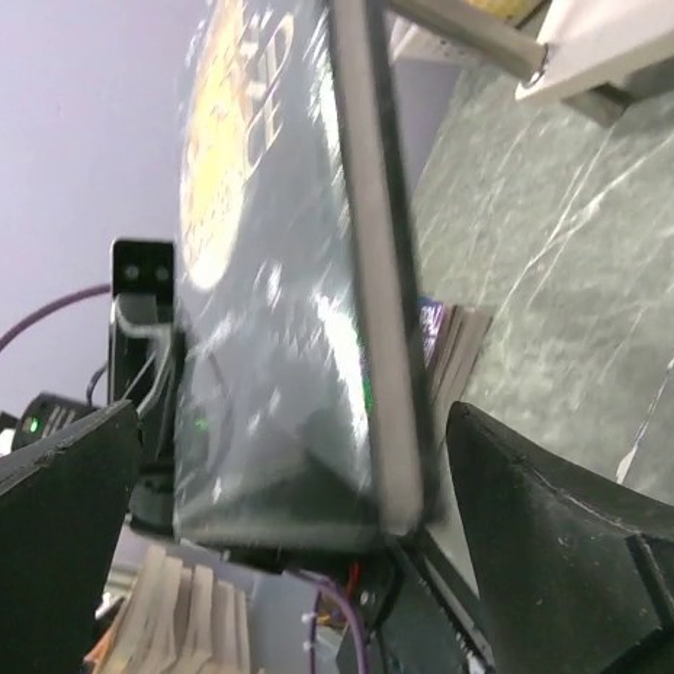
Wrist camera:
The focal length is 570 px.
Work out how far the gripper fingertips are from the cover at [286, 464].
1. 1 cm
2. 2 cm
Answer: 2. 2 cm
